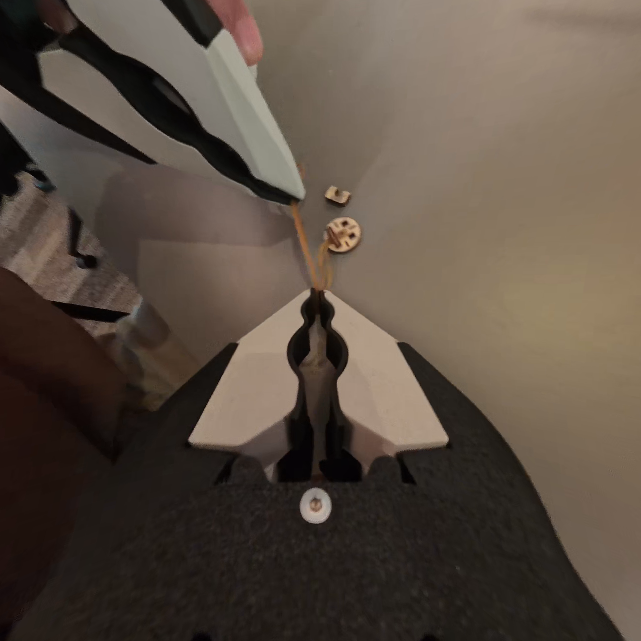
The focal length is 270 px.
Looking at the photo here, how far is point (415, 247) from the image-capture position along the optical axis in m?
0.144

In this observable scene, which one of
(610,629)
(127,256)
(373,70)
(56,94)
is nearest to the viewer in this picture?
(610,629)

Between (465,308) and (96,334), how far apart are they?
4.860ft

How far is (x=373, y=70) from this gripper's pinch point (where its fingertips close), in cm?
14.3

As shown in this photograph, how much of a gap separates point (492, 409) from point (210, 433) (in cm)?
12.0

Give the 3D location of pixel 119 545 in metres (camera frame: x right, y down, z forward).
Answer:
(-0.036, 0.040, 0.048)

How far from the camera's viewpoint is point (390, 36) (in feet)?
0.541

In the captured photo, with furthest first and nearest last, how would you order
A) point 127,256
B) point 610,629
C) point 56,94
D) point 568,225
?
point 127,256 → point 568,225 → point 56,94 → point 610,629

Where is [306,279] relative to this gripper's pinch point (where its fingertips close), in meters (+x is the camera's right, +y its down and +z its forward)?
(-0.008, -0.010, 0.009)

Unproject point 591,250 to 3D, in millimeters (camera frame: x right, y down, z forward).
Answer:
(120, -31, 119)

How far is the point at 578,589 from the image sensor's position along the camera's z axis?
43mm

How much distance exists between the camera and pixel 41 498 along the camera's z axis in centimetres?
15.2

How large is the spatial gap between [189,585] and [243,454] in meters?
0.024

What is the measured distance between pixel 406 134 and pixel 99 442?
298 mm

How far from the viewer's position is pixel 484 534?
4.6cm

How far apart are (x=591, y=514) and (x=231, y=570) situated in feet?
0.471

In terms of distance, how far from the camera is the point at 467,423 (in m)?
0.068

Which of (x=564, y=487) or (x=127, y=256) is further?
(x=127, y=256)

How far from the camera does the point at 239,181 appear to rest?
12.2cm

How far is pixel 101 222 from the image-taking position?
23.0 cm

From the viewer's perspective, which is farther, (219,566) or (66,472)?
(66,472)

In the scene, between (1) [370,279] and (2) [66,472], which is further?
(2) [66,472]

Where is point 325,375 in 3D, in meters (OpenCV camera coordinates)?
(0.003, 0.031, 0.150)

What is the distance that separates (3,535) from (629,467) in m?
0.282

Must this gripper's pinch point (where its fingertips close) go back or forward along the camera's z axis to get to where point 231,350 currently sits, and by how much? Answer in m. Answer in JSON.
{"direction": "back", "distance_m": 0.060}

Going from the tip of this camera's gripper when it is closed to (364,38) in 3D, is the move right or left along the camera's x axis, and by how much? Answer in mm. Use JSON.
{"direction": "right", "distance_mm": 29}

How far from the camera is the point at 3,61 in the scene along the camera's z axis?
0.095 metres
